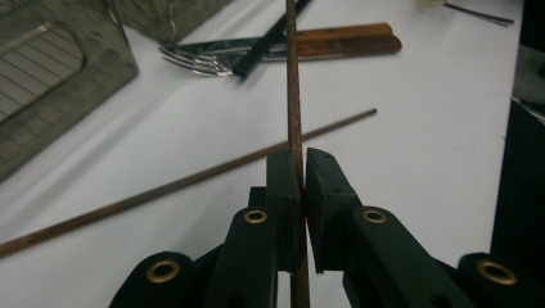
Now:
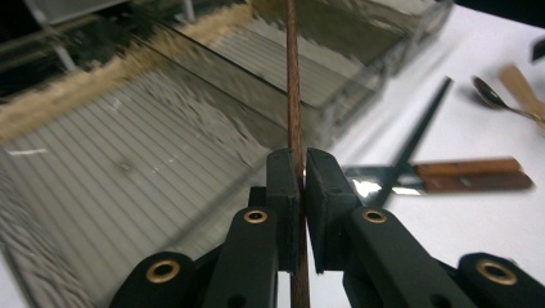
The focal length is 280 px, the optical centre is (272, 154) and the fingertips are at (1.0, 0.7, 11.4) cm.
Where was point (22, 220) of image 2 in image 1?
out of view
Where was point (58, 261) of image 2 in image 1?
out of view
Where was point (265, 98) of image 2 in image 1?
out of view
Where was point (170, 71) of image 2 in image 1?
out of view
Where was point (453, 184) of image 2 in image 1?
[326, 48]
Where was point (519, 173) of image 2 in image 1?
[392, 37]
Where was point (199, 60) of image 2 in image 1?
out of view
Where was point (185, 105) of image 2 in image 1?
out of view
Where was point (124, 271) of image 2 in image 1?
out of view
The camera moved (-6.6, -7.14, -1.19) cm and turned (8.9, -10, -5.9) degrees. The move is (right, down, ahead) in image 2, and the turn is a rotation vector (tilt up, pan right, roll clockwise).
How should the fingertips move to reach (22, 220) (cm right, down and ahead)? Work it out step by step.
Same point in image 1: out of view, so can't triangulate
Depth ≈ 19.7 cm
Right of the camera ≈ -17.8 cm
Down from the camera ≈ 4.7 cm
From the fingertips = (right, down, depth) − fingertips = (-17.8, 4.7, 19.7) − (1.0, 0.7, 11.4) = (-18.8, 4.0, 8.3) cm
Between the fingers? no
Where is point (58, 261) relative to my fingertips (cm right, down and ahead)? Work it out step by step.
Same point in image 1: out of view, so can't triangulate
Depth ≈ 19.4 cm
Right of the camera ≈ -15.0 cm
Down from the camera ≈ 7.5 cm
From the fingertips = (right, down, depth) − fingertips = (-15.0, 7.5, 19.4) − (1.0, 0.7, 11.4) = (-16.0, 6.8, 8.0) cm
Between the fingers? no
